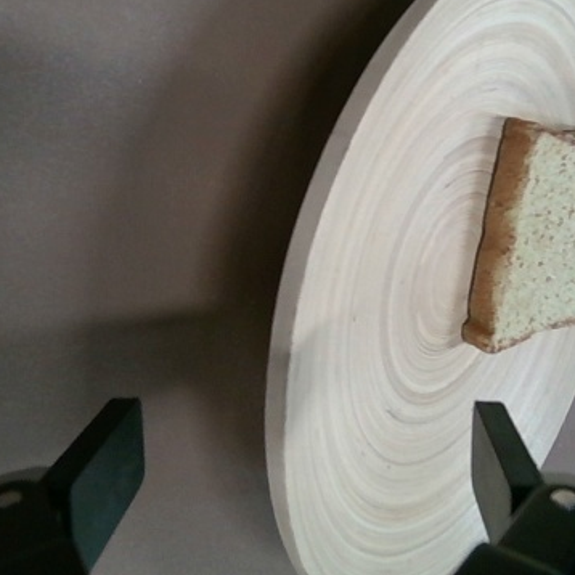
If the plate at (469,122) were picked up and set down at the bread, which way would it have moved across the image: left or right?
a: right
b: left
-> a: right
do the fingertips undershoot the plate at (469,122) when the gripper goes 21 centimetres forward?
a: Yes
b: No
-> b: No
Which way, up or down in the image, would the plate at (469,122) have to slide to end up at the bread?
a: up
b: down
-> b: down
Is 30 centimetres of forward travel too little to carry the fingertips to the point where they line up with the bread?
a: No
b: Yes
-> a: No
